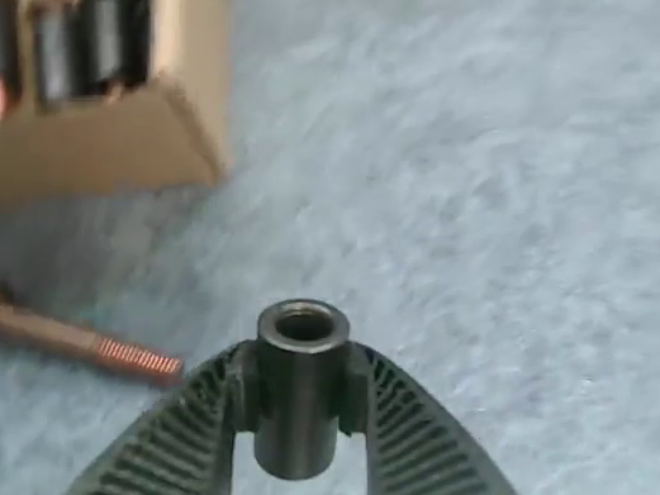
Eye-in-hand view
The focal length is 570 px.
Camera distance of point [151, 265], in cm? 20.6 cm
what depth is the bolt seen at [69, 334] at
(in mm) 194 mm
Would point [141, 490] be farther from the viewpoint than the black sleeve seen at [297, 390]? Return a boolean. false
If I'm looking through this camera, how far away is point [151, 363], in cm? 19.1 cm
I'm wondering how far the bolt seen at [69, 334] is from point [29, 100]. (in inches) 3.6 in
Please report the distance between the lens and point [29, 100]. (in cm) 22.3 cm
